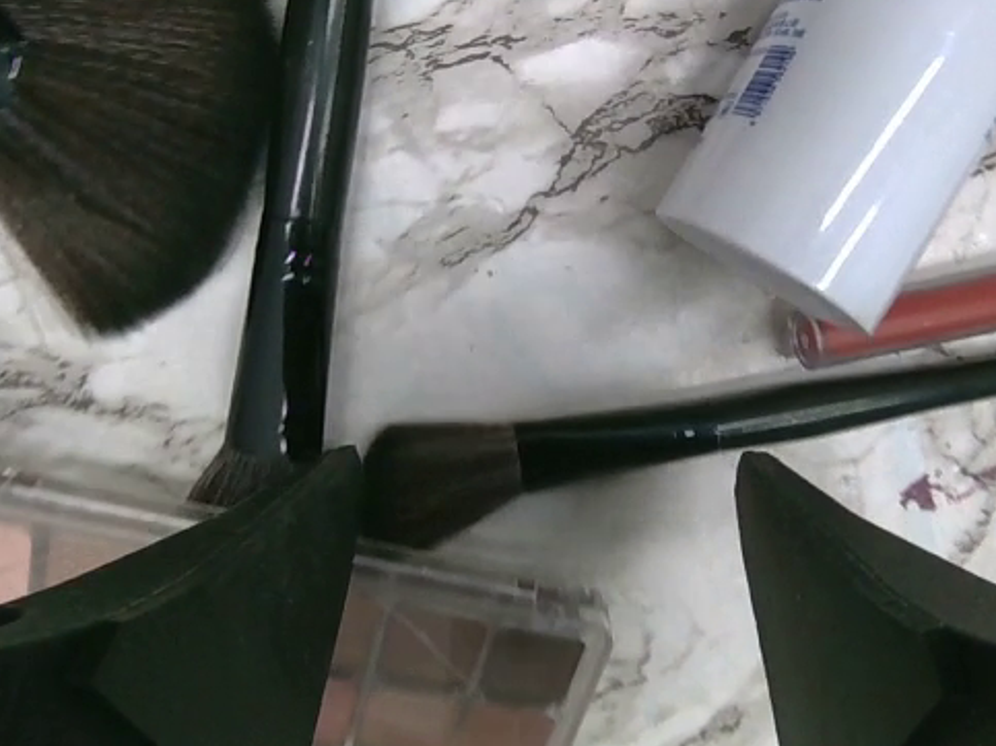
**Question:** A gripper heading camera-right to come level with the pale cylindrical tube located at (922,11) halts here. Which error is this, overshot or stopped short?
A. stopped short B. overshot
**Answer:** A

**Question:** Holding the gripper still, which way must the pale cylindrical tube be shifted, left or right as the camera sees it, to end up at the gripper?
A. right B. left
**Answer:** B

